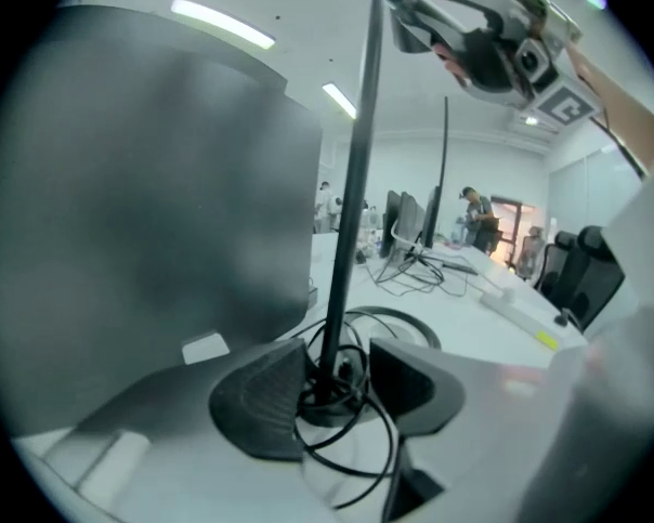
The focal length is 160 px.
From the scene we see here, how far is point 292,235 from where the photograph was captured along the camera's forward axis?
0.509ft

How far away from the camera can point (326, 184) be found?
13.012ft

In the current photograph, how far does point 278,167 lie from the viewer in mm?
123

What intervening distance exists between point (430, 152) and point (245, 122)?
13.555 feet

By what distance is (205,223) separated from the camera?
0.312ft

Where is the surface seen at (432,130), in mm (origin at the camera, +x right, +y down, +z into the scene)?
(2102, -2658, 2401)

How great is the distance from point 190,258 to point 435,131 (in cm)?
414.7

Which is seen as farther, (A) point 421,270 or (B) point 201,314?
(A) point 421,270

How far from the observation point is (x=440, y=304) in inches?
11.87

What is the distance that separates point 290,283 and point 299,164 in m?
0.117

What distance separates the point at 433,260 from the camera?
0.671 meters

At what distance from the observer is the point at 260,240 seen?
130 mm

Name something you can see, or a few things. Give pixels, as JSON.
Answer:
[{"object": "pole", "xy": [353, 184]}, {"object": "tangled cable", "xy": [358, 449]}]

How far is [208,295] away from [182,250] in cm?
3.8

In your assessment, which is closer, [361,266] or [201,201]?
[201,201]

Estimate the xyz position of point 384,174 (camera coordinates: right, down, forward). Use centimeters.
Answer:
(131.5, -199.3, 336.3)

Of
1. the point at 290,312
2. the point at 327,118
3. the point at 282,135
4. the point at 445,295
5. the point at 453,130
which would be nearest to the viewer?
the point at 282,135

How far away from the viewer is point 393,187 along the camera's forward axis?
130.58 inches
